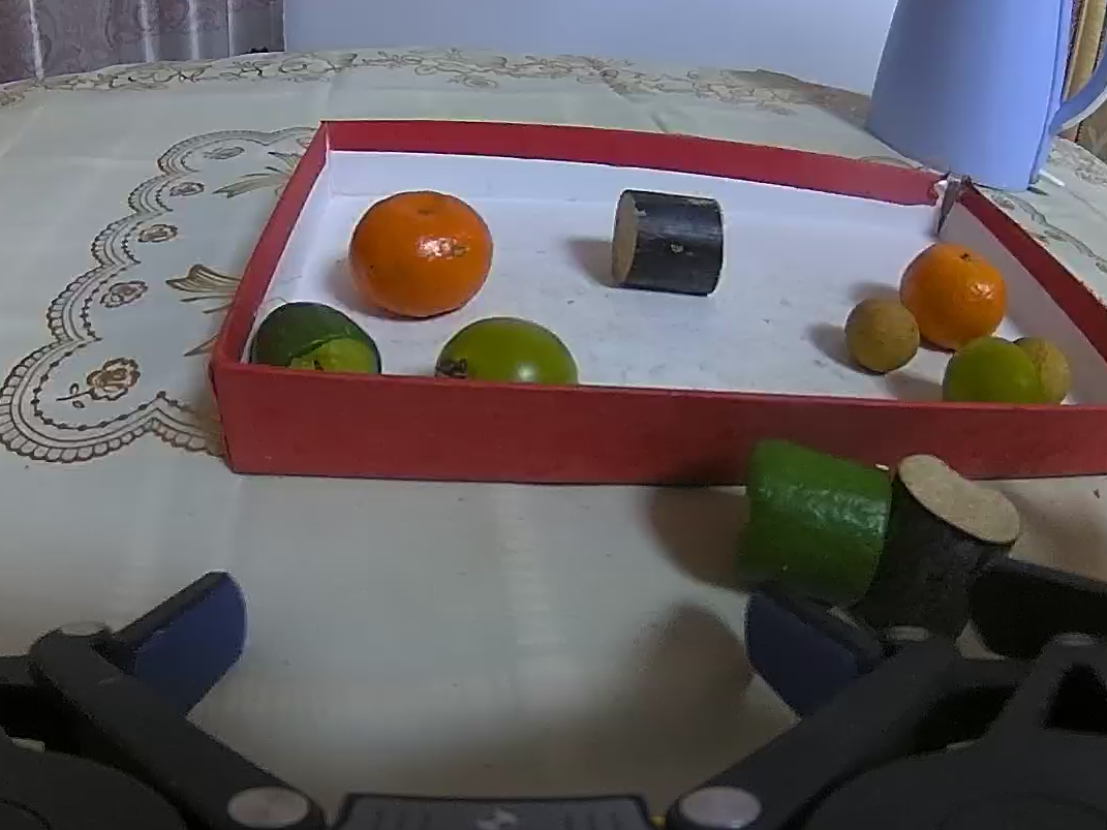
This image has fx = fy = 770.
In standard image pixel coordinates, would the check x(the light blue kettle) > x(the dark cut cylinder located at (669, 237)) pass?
Yes

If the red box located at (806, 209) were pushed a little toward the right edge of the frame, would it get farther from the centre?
Yes

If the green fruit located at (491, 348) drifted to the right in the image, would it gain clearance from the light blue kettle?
No

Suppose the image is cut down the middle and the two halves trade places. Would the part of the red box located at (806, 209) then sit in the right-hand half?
No

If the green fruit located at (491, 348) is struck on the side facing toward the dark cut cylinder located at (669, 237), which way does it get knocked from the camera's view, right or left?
Left

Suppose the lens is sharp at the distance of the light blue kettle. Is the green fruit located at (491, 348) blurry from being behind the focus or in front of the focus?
In front of the focus

